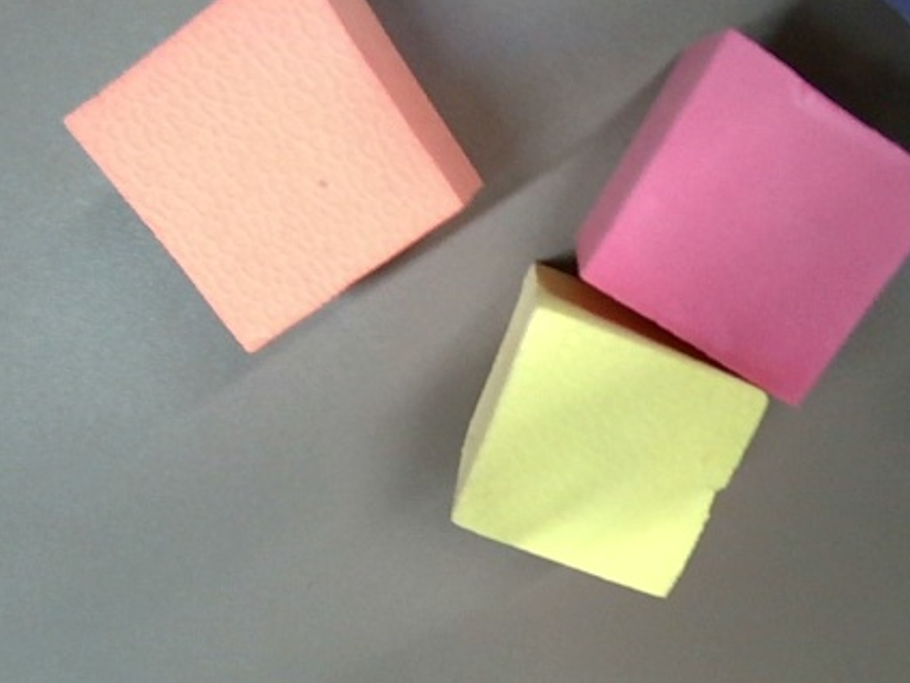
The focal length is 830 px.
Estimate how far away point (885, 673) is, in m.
0.30
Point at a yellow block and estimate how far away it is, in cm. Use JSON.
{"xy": [604, 443], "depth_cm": 19.6}
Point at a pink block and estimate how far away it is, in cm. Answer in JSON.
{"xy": [752, 222], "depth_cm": 18.1}
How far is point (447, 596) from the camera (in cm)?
28.2
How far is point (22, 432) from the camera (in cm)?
25.7
